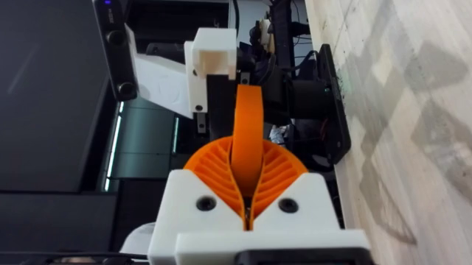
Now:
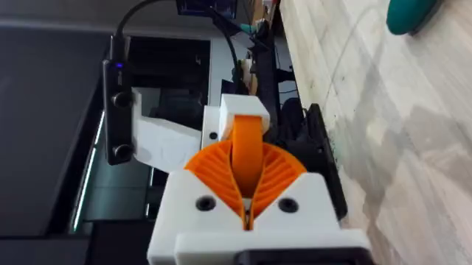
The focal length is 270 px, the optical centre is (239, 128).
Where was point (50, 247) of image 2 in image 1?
[83, 202]
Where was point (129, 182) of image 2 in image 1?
[152, 146]
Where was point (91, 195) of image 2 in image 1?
[118, 158]
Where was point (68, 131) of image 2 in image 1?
[93, 97]
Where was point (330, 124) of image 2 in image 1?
[339, 62]
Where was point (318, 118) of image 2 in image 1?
[328, 57]
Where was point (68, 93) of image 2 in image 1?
[91, 59]
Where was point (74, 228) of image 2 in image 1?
[104, 187]
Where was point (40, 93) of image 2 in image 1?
[65, 61]
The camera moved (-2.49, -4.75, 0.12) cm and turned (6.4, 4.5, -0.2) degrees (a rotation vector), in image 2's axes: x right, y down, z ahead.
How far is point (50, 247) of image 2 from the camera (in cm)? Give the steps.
In image 1: (83, 202)
Lens distortion: small
With the camera's turn undone = (83, 202) rotated by (-6.4, -4.5, 0.2) degrees = (46, 240)
Parallax in y = 240 - 247 = -7 px, too small to triangulate
Depth: about 186.5 cm
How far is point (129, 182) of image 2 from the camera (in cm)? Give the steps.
In image 1: (152, 146)
Lens distortion: small
With the camera's turn undone = (152, 146) rotated by (-6.4, -4.5, 0.2) degrees = (126, 177)
Parallax in y = 177 - 182 = -5 px, too small to triangulate
Depth: about 345.0 cm
